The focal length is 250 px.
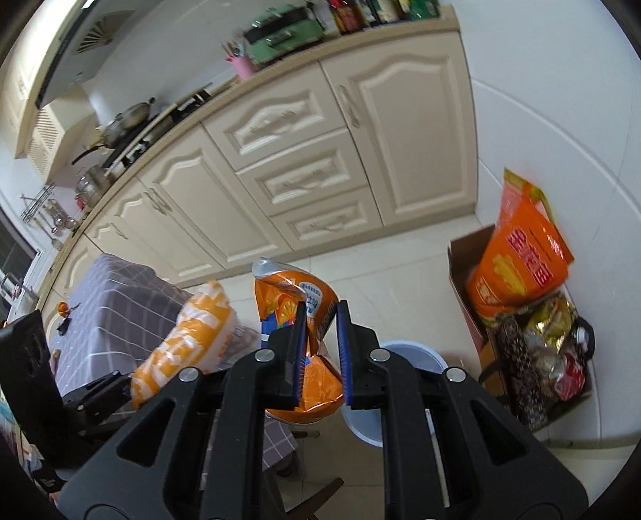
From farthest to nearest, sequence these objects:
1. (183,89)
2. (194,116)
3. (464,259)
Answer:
(183,89) → (464,259) → (194,116)

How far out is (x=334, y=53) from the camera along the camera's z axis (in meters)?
0.504

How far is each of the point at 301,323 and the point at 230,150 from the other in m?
0.774

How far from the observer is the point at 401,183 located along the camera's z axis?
32.53 inches

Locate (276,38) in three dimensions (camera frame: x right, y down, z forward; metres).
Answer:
(-0.138, -0.636, 0.540)

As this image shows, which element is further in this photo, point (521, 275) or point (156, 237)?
point (156, 237)

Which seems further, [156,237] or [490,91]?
[156,237]

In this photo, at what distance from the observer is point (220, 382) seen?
0.239 feet

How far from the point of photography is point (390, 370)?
0.233 feet

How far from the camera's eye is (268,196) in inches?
34.59

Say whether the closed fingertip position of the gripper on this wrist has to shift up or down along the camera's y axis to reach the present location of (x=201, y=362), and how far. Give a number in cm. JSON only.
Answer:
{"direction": "down", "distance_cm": 4.6}

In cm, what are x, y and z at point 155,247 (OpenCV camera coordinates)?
(-89.0, 0.0, 110.6)

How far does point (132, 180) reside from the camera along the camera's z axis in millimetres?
785

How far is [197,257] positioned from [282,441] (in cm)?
107.1

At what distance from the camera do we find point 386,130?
2.225 feet

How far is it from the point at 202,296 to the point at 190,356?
53 mm

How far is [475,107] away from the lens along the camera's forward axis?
1.862ft

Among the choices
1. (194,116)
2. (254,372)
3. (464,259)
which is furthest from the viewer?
(464,259)

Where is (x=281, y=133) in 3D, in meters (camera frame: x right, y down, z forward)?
(-0.126, -0.351, 0.694)

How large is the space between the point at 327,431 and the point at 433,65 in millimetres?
1162

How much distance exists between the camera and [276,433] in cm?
30.9

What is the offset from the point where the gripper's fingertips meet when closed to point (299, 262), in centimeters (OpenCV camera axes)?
(-11.1, 3.2, 104.1)

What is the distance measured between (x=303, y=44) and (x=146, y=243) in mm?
1181

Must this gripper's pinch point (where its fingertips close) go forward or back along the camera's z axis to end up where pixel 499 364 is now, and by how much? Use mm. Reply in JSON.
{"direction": "forward", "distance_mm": 231}

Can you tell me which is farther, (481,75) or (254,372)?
(481,75)

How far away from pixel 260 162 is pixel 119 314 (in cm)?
64.4

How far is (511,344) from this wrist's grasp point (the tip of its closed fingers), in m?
0.484
